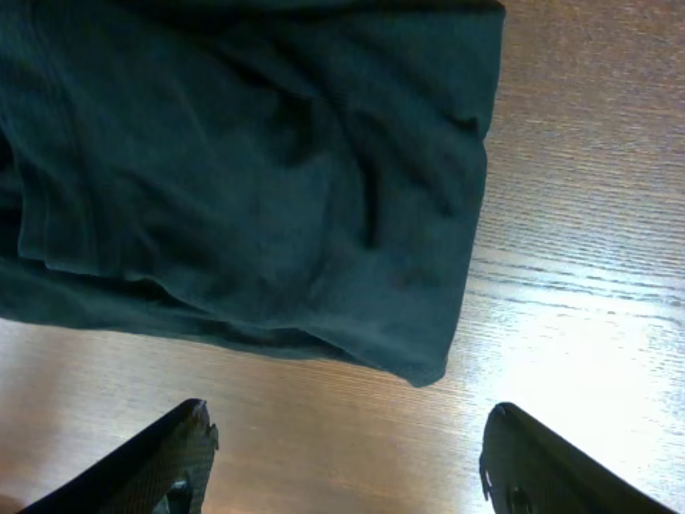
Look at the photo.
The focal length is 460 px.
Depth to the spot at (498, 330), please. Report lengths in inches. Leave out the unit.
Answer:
10.2
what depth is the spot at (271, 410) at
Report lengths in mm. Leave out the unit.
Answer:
317
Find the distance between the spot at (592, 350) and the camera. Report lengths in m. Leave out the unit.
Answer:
0.256
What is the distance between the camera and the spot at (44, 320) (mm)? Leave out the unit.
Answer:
291
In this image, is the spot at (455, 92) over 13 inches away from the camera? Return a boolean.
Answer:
False
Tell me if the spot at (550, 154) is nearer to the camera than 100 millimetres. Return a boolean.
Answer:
False
